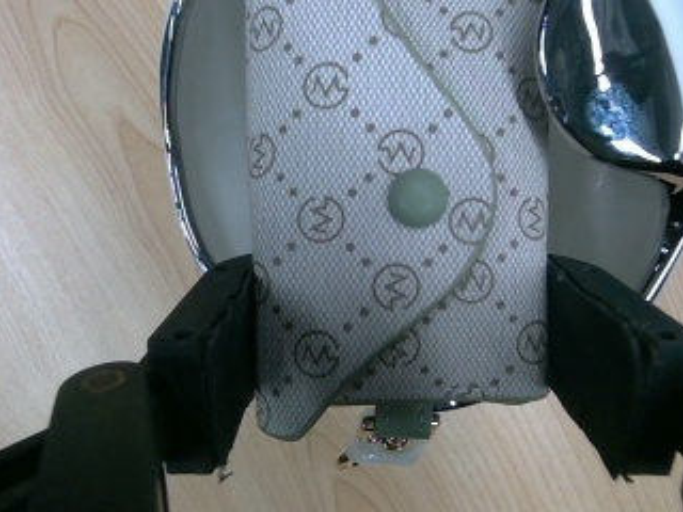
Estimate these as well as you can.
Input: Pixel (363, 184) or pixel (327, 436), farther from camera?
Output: Pixel (327, 436).
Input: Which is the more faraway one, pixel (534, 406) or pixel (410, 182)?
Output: Pixel (534, 406).
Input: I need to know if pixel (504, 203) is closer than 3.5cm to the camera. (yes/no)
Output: No.
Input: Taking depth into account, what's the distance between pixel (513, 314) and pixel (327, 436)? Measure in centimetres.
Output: 15.3cm.
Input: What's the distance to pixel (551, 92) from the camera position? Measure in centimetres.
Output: 8.1cm.
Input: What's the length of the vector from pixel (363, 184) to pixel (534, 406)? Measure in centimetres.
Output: 18.3cm.
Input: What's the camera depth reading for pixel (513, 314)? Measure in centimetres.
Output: 8.4cm.
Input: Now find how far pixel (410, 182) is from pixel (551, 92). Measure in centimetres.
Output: 3.1cm.
